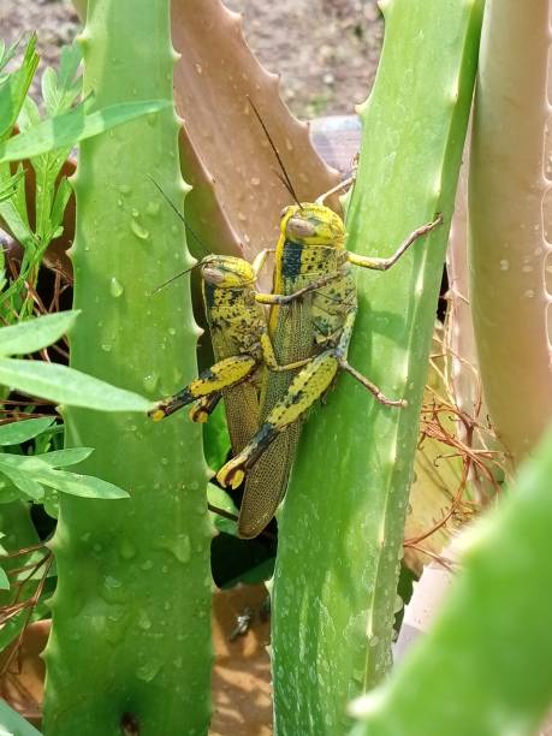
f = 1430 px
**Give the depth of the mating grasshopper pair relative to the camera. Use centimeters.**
Around 26.8cm.

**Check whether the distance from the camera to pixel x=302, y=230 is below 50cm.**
Yes.

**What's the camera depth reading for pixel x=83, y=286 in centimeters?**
Around 24.3cm.

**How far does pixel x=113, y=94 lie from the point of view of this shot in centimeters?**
Around 23.7cm.

